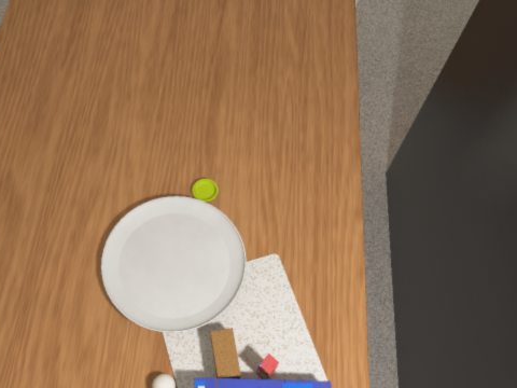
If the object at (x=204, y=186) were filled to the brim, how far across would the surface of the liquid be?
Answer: 0.05 metres.
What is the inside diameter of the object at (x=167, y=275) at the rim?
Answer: 0.28 metres.
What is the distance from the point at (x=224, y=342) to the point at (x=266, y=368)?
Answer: 0.09 metres.
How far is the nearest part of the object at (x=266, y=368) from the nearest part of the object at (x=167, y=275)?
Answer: 0.11 metres.
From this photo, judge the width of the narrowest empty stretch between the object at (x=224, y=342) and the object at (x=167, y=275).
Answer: 0.02 metres.
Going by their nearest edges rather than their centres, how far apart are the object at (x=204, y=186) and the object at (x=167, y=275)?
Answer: 0.01 metres.
